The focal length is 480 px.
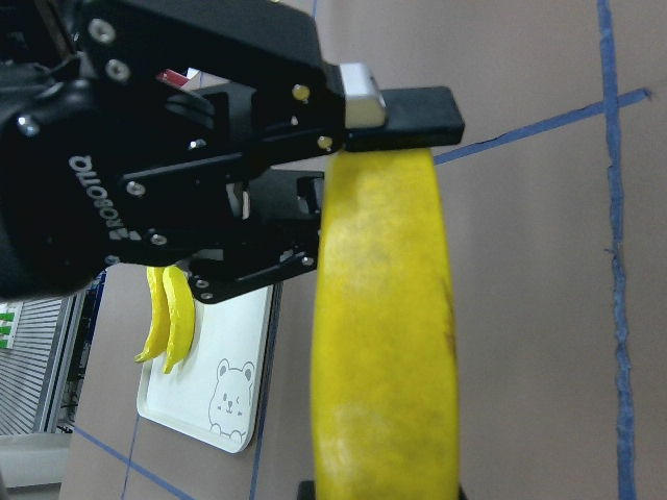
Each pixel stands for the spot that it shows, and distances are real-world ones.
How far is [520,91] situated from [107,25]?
0.373 m

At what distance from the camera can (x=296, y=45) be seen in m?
0.119

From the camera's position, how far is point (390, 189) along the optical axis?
0.141 meters

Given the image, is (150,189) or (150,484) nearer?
(150,189)

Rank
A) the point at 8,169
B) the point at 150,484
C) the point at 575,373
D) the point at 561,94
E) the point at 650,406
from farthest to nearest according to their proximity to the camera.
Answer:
the point at 150,484
the point at 561,94
the point at 575,373
the point at 650,406
the point at 8,169

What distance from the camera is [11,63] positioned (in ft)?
0.495

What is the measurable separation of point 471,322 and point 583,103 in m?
0.188

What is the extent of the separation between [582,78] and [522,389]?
0.782ft

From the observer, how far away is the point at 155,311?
0.819 metres

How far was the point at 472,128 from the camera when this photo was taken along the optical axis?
436 millimetres

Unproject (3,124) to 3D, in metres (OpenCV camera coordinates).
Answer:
(-0.087, -0.033, 0.126)

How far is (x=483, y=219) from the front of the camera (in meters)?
0.406

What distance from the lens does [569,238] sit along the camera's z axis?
346 mm

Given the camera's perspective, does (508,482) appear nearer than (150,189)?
No

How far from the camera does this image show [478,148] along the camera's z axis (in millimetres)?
426

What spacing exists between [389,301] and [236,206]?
0.068 m

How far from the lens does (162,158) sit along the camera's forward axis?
0.453 feet

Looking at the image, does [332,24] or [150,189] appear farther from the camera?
[332,24]

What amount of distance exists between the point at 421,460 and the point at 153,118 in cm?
11.0

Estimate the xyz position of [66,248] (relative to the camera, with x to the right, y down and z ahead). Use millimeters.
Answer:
(-85, 0, 153)

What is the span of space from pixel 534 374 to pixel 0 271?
32.4 centimetres

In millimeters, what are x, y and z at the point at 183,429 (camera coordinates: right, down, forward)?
(-222, 267, 709)

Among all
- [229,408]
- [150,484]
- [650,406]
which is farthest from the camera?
[150,484]
